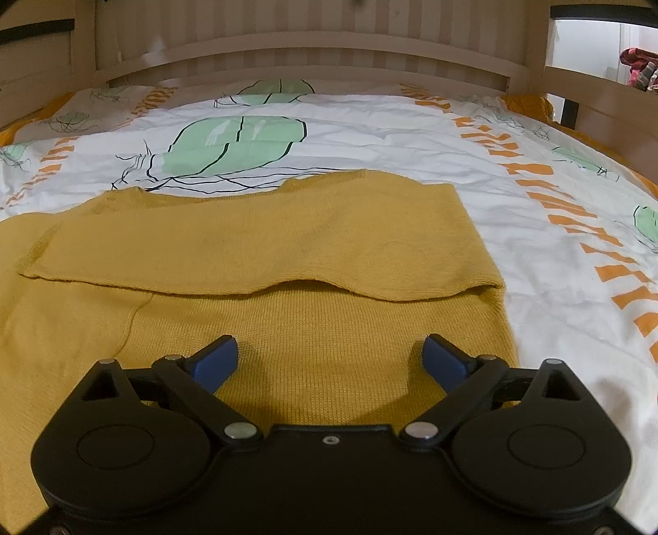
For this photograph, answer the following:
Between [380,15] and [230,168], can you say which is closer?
[230,168]

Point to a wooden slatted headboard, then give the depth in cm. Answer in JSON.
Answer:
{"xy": [304, 45], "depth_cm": 86.8}

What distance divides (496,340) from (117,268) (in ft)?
0.748

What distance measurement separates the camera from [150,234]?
20.0 cm

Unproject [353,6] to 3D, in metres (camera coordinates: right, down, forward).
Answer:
(0.073, -0.939, 0.790)

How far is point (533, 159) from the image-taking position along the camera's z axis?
367 millimetres

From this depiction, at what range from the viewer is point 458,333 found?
0.133 meters

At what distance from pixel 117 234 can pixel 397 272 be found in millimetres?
214

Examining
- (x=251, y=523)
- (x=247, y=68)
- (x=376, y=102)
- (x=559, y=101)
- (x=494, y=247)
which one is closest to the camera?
(x=251, y=523)

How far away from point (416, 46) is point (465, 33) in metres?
0.219

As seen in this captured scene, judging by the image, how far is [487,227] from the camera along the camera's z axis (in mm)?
222

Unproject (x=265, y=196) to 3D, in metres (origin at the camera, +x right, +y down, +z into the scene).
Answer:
(-0.054, -0.059, 0.239)

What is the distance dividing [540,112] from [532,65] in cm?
24.1

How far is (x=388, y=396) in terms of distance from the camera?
0.109m

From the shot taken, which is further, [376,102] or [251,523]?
[376,102]

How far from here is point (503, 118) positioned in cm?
58.6

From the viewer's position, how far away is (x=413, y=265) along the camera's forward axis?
0.549 feet

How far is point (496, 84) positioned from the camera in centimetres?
90.7
